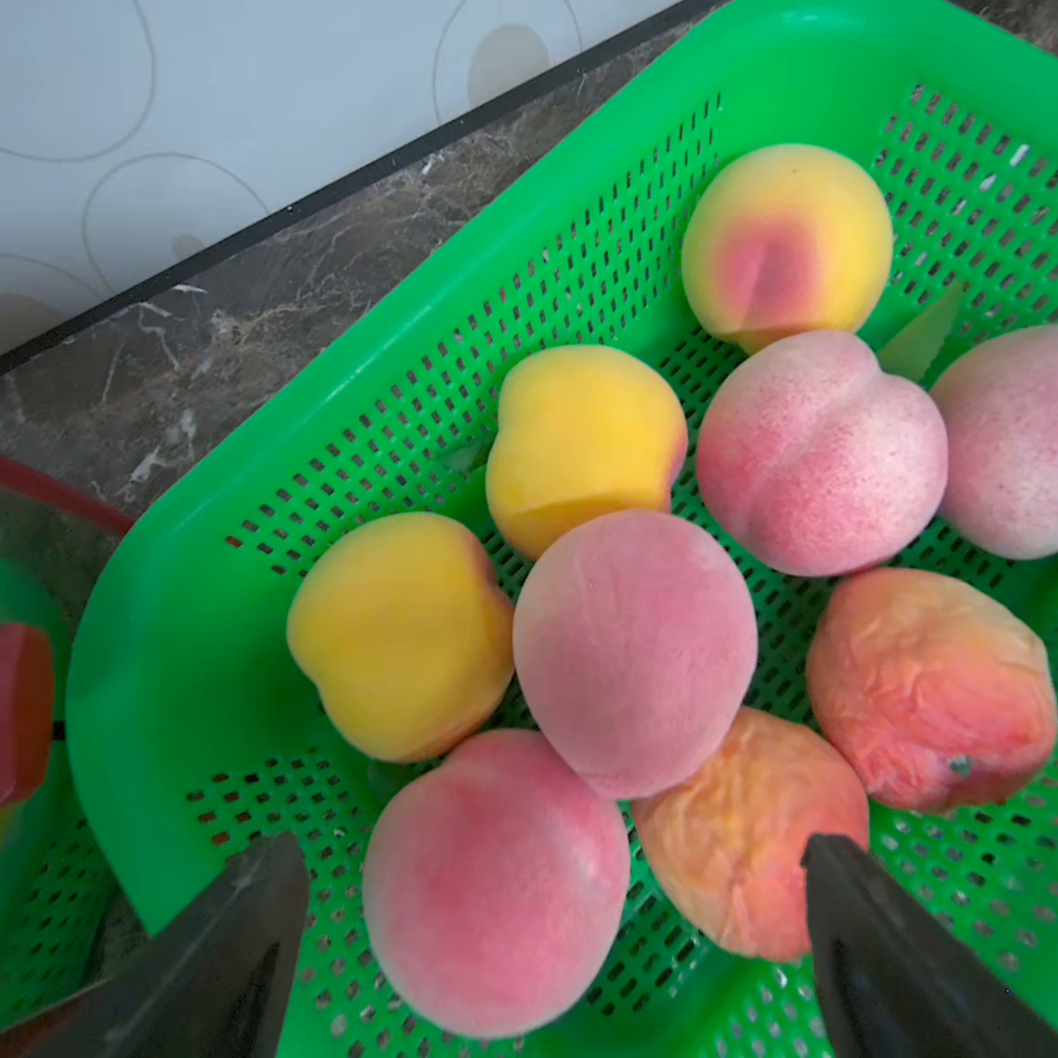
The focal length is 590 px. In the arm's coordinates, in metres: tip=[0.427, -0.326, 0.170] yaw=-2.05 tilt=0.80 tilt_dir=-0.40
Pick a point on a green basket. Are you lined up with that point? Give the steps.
Green basket: pixel (151, 696)
Spot straight below the gripper: (573, 807)
Error right in the image ≈ -0.127 m
Error up in the image ≈ 0.028 m
Image right, in the arm's axes = (cos(yaw), sin(yaw)) = (cos(-2.05), sin(-2.05)) = (-0.461, -0.887)
Image up, in the arm's axes = (-sin(yaw), cos(yaw)) = (0.887, -0.461)
Move = error right × image right + error up × image up = -0.127 × (-0.461, -0.887) + 0.028 × (0.887, -0.461) = (0.083, 0.100) m
New position = tip + move = (0.427, -0.326) + (0.083, 0.100) = (0.510, -0.226) m
Length of the move = √(0.083² + 0.100²) = 0.130 m
Lined up (within 0.02 m)? 0.130 ≥ 0.02, so no
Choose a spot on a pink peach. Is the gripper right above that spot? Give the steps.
Pink peach: pixel (497, 881)
Spot straight below the gripper: (573, 807)
Error right in the image ≈ -0.020 m
Error up in the image ≈ -0.016 m
Image right, in the arm's axes = (cos(yaw), sin(yaw)) = (cos(-2.05), sin(-2.05)) = (-0.461, -0.887)
Image up, in the arm's axes = (-sin(yaw), cos(yaw)) = (0.887, -0.461)
Move = error right × image right + error up × image up = -0.020 × (-0.461, -0.887) + (-0.016) × (0.887, -0.461) = (-0.005, 0.025) m
New position = tip + move = (0.427, -0.326) + (-0.005, 0.025) = (0.422, -0.301) m
Length of the move = √((-0.005)² + 0.025²) = 0.025 m
Lined up (within 0.02 m)? 0.025 ≥ 0.02, so no
